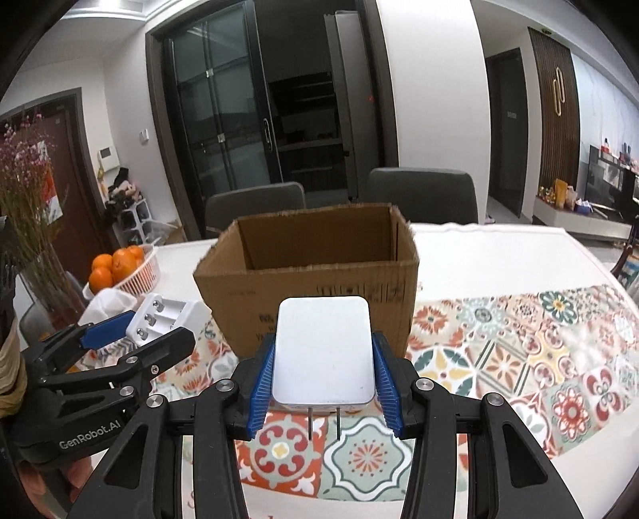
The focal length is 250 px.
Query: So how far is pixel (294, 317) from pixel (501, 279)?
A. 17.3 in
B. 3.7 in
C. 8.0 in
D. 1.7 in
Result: A. 17.3 in
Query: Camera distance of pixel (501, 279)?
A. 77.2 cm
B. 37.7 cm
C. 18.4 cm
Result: B. 37.7 cm
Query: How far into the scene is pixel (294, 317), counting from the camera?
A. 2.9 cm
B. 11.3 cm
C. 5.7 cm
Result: B. 11.3 cm
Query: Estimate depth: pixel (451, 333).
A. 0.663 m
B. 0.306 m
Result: B. 0.306 m
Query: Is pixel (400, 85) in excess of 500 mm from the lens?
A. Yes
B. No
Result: A. Yes
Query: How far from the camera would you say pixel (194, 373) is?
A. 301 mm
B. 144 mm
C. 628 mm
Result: A. 301 mm
